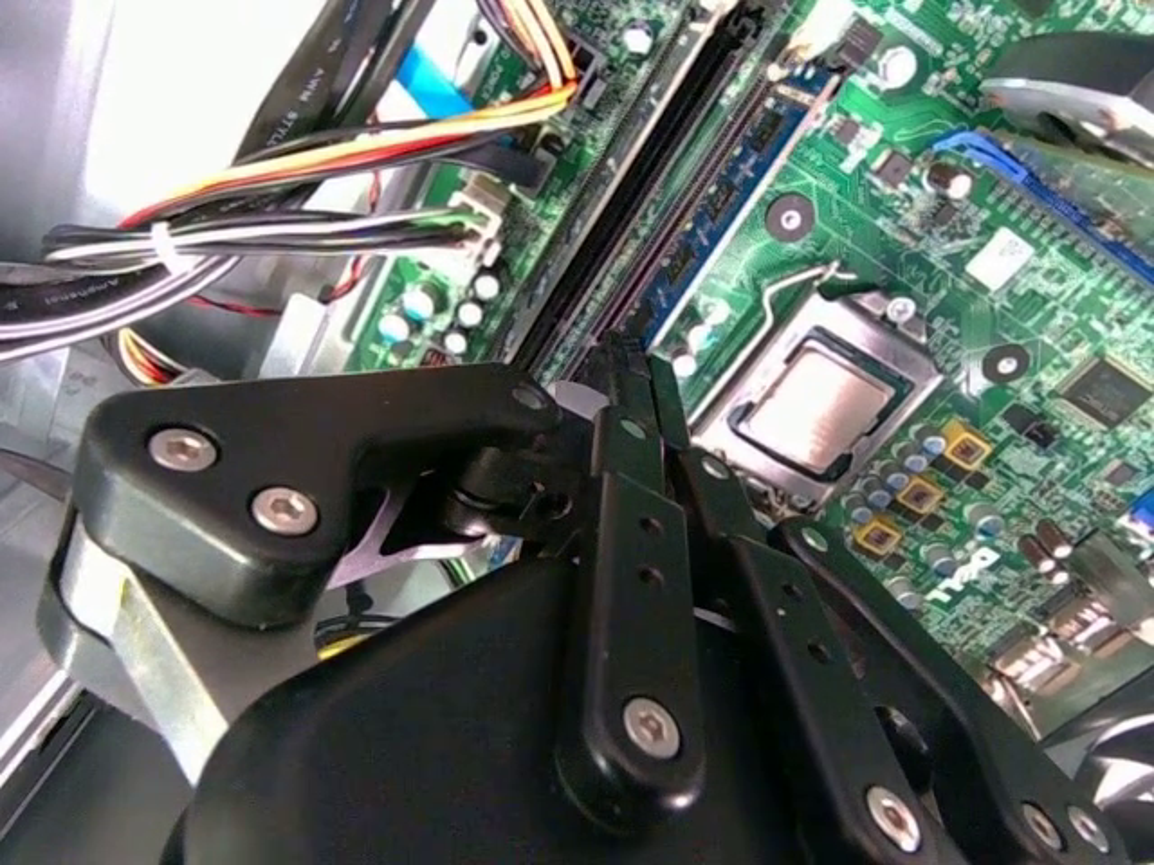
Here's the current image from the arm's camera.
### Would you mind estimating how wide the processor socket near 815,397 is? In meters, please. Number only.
0.056

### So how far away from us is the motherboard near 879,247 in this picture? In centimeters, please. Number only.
17.9

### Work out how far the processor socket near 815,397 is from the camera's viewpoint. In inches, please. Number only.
7.7

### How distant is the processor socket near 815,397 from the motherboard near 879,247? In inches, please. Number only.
1.6

